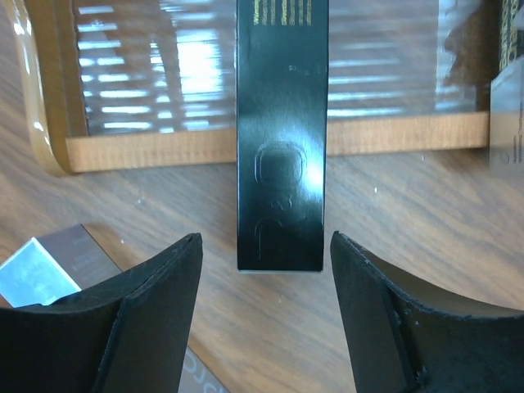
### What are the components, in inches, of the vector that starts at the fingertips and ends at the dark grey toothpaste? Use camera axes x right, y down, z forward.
[0.3, -1.8, -0.4]

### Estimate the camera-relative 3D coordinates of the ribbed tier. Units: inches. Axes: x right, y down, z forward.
[-2.6, -3.0, 8.0]

